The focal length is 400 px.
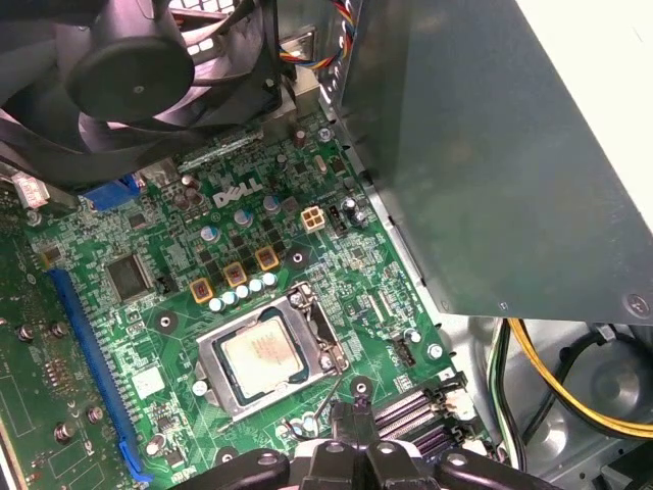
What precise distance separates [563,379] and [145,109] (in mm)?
244

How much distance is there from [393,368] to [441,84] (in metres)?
0.143

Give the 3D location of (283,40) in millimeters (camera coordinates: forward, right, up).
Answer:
(189, -21, 98)

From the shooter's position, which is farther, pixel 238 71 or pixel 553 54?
pixel 238 71

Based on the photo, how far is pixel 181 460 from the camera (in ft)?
0.645

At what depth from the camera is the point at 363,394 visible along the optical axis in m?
0.208

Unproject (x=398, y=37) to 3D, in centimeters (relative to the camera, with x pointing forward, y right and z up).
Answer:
(13.7, 2.4, 7.2)

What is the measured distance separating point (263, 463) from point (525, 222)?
95 mm

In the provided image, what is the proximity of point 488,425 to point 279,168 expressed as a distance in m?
0.180

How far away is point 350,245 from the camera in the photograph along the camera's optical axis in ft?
0.719

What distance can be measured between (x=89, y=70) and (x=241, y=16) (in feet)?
0.160

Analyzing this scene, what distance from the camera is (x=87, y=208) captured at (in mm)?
211

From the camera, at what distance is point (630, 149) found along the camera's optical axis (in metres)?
0.082

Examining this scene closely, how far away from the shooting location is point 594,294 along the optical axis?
0.104 metres

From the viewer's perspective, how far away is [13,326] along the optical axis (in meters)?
0.153

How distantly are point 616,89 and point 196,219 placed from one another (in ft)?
0.610

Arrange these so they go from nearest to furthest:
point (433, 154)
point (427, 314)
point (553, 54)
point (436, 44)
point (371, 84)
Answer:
point (553, 54), point (436, 44), point (433, 154), point (371, 84), point (427, 314)

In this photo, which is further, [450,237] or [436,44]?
[450,237]

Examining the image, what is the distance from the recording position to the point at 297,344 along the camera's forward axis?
0.205 metres

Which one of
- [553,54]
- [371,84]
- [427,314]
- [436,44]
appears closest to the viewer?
[553,54]

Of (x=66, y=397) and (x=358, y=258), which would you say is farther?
(x=358, y=258)

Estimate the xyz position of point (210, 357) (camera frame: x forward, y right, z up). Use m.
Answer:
(0.204, -0.059, -0.055)

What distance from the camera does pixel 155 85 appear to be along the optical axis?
125mm
